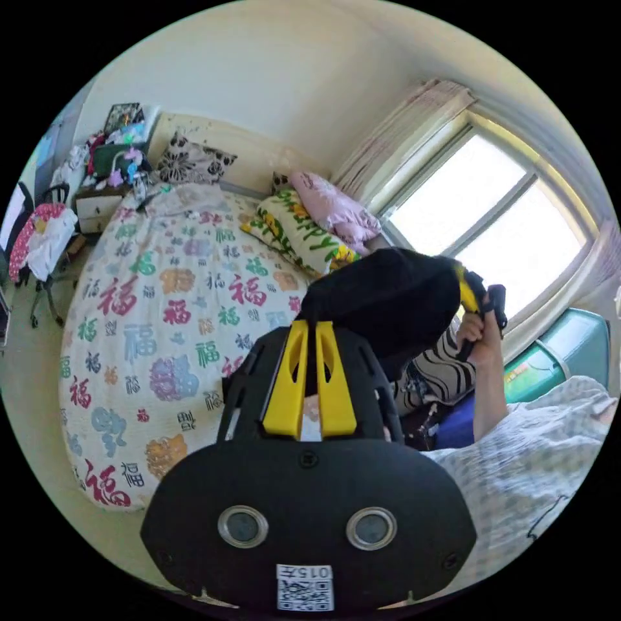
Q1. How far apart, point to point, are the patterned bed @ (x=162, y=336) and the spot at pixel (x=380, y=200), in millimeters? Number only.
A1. 1578

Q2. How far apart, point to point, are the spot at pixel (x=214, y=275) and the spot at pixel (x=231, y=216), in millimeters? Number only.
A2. 561

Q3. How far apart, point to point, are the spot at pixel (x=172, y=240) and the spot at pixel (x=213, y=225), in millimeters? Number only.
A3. 279

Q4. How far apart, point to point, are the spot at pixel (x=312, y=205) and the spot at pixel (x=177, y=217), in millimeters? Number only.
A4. 800

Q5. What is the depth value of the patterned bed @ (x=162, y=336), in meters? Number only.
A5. 0.484

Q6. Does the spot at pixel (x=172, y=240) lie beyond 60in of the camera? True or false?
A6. False.

